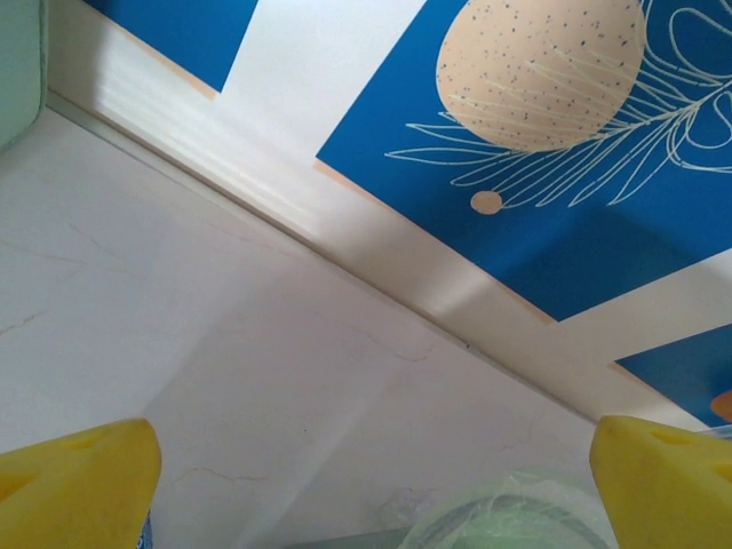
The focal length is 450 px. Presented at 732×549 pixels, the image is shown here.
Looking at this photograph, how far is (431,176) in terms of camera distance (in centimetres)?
51.5

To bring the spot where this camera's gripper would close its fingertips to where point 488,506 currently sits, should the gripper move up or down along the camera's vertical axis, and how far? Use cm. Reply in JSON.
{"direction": "down", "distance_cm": 9.8}

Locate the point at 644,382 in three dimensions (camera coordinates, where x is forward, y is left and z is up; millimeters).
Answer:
(708, -442, -173)

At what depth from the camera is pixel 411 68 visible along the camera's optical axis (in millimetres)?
426

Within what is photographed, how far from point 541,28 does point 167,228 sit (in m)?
0.441

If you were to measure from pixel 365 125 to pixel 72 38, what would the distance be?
333 mm

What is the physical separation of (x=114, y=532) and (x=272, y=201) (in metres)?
0.549

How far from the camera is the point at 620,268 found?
0.547 m

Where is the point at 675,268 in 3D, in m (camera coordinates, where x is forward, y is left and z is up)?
(0.527, -0.365, 0.007)

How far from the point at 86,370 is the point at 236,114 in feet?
1.019

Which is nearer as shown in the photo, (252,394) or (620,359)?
(252,394)

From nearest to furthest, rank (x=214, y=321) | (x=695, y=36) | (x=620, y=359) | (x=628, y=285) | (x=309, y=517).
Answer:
(x=695, y=36) < (x=309, y=517) < (x=214, y=321) < (x=628, y=285) < (x=620, y=359)

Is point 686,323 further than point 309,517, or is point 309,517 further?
point 686,323

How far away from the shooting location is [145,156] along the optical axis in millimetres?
563

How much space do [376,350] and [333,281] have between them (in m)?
0.112

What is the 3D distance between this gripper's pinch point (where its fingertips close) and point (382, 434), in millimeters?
498

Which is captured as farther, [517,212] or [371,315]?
[371,315]

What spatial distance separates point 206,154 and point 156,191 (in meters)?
0.077

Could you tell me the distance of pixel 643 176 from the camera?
45.1 cm

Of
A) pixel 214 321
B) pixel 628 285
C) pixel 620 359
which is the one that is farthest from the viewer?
pixel 620 359

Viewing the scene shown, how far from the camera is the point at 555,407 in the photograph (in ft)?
2.517

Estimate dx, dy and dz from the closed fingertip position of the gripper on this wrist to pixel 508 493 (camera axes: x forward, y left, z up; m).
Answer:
(0.169, -0.082, -0.094)

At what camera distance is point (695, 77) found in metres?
0.374

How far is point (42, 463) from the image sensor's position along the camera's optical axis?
0.072 m

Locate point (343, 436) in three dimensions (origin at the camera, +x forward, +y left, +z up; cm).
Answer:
(53.2, 2.7, -19.3)

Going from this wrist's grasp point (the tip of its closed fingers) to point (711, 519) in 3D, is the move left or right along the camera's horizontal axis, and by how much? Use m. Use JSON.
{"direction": "right", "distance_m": 0.047}

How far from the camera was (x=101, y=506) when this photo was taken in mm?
76
